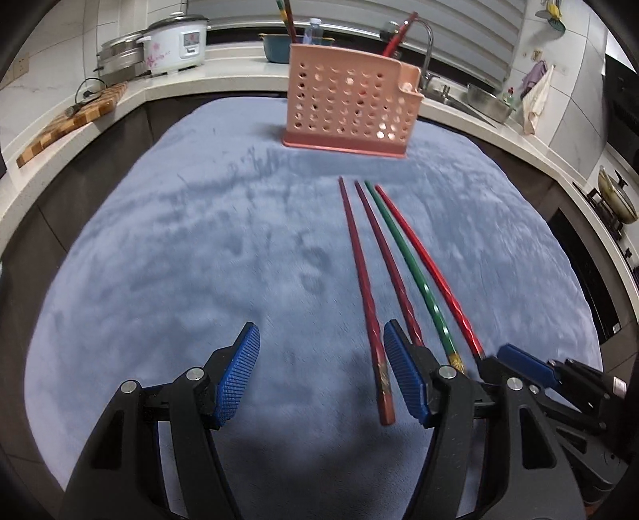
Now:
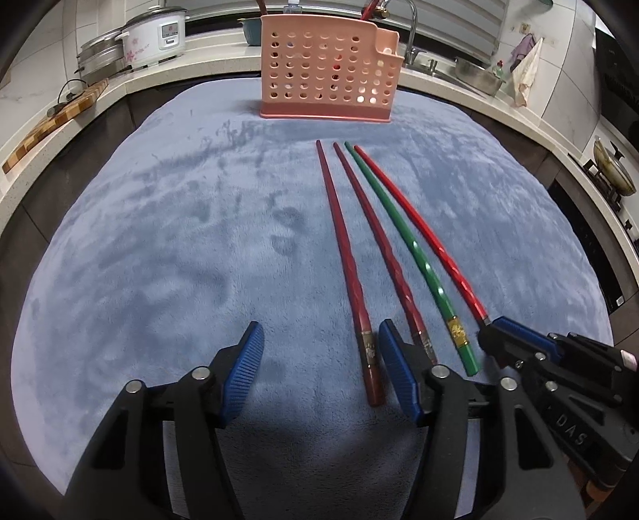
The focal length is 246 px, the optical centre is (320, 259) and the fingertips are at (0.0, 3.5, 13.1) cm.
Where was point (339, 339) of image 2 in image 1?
[359, 369]
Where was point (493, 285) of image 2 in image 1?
[491, 323]
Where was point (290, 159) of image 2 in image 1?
[315, 196]
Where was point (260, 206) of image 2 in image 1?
[290, 244]
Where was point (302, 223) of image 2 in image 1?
[328, 263]
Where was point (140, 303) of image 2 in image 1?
[176, 329]
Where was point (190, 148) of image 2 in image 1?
[216, 173]
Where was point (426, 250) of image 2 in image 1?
[435, 291]
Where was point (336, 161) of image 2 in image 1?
[358, 201]
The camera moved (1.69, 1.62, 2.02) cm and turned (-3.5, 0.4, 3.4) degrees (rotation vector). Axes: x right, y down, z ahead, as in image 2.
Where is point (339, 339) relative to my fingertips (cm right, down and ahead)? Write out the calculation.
Match in image 1: (359, 369)
Lens distortion: too large to triangulate
Depth ≈ 12.4 cm
Right of the camera ≈ 1.0 cm
Down from the camera ≈ 4.2 cm
From the fingertips = (right, down, depth) - fingertips = (1.0, 4.2, 12.4) - (0.0, 3.5, 13.1) = (1.0, 0.7, -0.7) cm
Is that point where the fingertips would close? yes
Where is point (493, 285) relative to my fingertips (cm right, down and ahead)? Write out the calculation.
Match in image 1: (491, 323)
Lens distortion: too large to triangulate
Depth ≈ 15.4 cm
Right of the camera ≈ 13.4 cm
Down from the camera ≈ 2.0 cm
From the fingertips = (right, down, depth) - fingertips = (13.4, 2.0, 15.4) - (0.0, 3.5, 13.1) = (13.4, -1.5, 2.3) cm
Is that point where the fingertips would close? no
